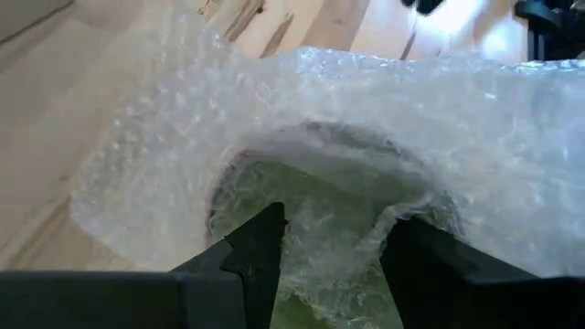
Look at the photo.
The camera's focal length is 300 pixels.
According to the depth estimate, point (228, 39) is 0.262 metres from the camera.
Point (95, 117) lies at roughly 0.208 metres from the camera.
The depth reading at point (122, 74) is 0.227 metres.
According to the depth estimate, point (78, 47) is 0.228 metres from the camera.
